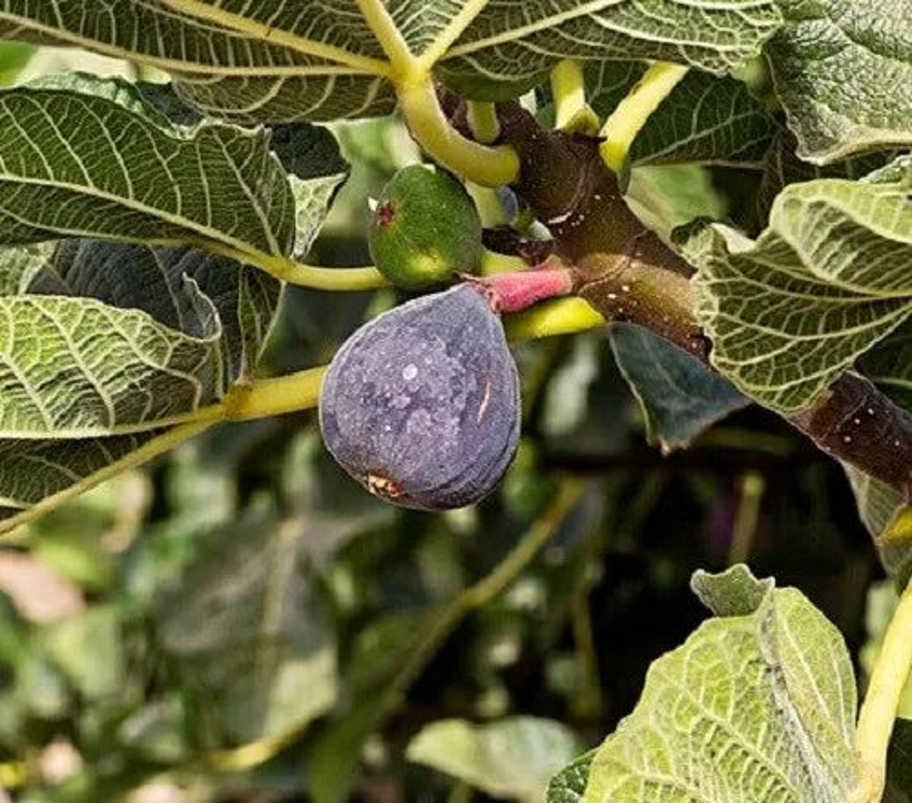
Q1. How far is the dark green leaf near (672, 385) to the green unripe fig near (424, 229)?
A1. 230 mm

Q2. I want the one farther from the camera, the dark green leaf near (672, 385) or the ripe purple fig near (425, 402).
A2. the dark green leaf

Q3. Where along the depth axis is the point at (456, 145), counting from the camera?
A3. 632 mm

Q4. Tell me which of the point at (497, 303) and the point at (298, 568) sits nearer to the lens.
A4. the point at (497, 303)

Q5. So how far away from us is the green unripe fig near (424, 229) in this picture?
A5. 639 mm

Q6. Find the distance between the point at (298, 568) and the ripe purple fig near (425, 402).
A6. 676 mm

Q7. Give an estimate of the distance between the point at (497, 303) and the point at (456, 145).
A7. 38 mm

